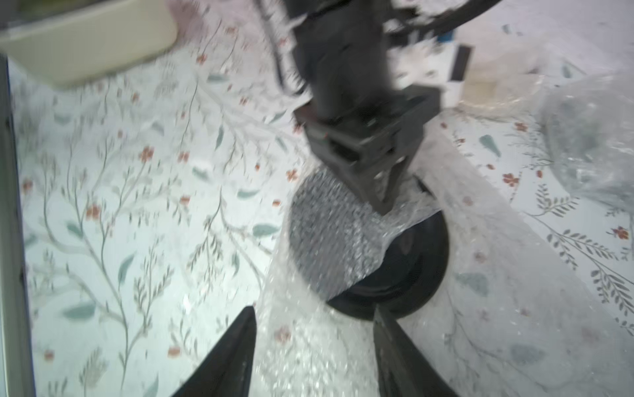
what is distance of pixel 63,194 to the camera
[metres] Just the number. 0.246
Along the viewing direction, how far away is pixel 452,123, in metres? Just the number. 0.291
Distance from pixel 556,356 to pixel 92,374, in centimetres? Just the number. 38.9
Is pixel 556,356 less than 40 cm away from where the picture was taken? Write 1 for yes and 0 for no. 1
